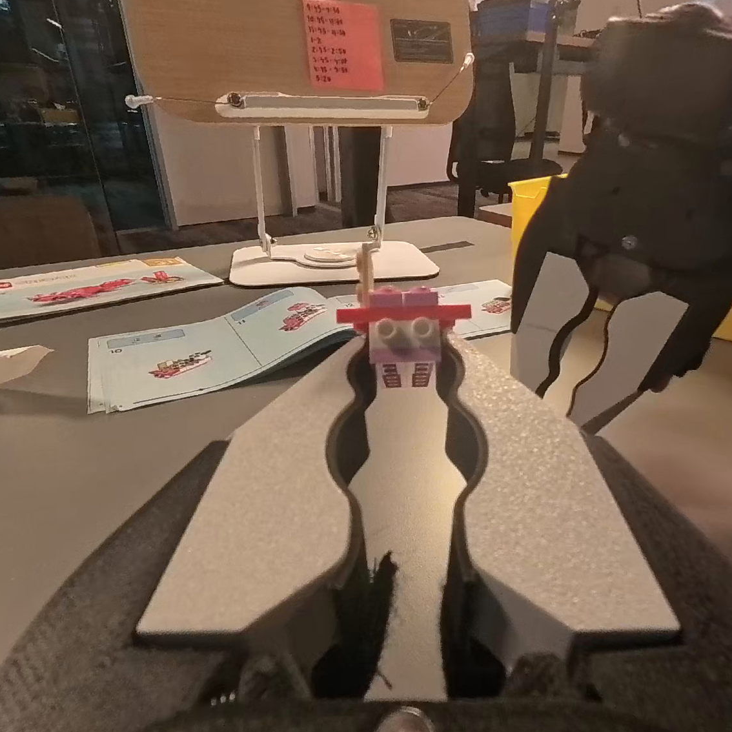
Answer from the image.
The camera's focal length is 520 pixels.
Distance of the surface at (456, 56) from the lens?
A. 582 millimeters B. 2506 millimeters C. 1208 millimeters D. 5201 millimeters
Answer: A
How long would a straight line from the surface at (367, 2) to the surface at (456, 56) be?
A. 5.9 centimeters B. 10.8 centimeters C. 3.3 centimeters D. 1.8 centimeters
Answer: B
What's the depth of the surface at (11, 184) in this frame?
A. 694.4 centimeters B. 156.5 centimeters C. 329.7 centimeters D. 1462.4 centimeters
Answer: C
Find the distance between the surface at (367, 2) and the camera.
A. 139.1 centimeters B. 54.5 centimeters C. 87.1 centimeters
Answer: B
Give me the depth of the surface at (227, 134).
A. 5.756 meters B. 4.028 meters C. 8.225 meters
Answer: B
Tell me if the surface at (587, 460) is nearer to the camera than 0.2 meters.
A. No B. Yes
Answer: B
